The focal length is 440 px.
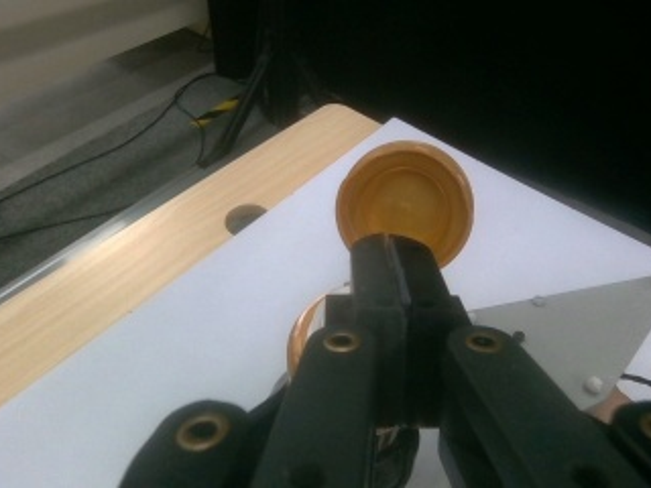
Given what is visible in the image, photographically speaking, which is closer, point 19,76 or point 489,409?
point 489,409

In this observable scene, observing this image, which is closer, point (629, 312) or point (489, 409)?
point (489, 409)

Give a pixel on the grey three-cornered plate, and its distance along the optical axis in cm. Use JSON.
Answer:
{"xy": [564, 330], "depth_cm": 16.0}

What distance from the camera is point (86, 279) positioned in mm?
428

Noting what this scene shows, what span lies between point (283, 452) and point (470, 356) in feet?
0.108

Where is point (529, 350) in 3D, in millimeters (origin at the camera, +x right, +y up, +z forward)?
(76, -40, 160)

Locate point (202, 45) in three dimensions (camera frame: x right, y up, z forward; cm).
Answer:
(-55.7, 90.1, 202.2)

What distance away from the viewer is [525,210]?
0.494 meters

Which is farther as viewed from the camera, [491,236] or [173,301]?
[491,236]

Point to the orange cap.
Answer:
(405,204)

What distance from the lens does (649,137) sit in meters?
0.762

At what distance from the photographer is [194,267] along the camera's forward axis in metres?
0.418

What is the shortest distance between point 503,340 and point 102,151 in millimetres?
1708

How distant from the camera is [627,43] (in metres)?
0.715

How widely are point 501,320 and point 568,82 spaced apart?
2.715ft

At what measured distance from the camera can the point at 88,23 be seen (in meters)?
1.372

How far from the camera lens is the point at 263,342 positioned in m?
0.374

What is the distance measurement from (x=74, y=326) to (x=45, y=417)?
0.091 metres

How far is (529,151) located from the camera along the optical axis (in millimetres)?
943
